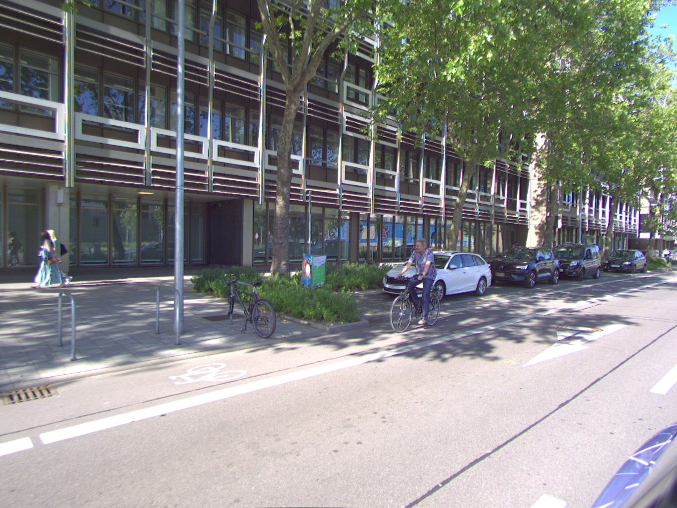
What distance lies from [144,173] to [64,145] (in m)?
2.59

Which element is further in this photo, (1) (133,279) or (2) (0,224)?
(2) (0,224)

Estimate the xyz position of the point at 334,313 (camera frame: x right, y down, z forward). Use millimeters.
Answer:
(-97, 1217, 8906)

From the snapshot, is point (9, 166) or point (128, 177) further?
point (128, 177)

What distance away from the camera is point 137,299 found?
10.2 meters

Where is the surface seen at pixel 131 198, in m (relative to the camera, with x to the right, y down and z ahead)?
(-9.47, -2.43, 18.54)

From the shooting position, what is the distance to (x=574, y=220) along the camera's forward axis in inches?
1571

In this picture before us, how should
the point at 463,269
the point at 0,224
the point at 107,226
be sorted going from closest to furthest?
the point at 463,269 → the point at 0,224 → the point at 107,226

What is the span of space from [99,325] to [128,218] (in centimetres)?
1258

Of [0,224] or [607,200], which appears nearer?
[0,224]

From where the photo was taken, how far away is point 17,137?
11777 mm

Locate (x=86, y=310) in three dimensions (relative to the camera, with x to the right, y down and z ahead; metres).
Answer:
(-5.38, 1.17, 8.60)

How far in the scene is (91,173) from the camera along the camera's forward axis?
1416cm

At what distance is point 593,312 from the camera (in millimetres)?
10849

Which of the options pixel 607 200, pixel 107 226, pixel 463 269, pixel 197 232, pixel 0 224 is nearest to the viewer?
pixel 463 269

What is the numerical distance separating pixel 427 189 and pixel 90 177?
21.6 meters

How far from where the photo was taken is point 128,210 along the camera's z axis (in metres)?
18.2

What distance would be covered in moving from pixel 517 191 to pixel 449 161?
480 inches

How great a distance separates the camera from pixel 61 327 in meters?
7.12

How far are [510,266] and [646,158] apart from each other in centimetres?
1947

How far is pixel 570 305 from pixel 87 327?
39.5ft

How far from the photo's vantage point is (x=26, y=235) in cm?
1725

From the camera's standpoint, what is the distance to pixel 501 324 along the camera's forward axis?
354 inches
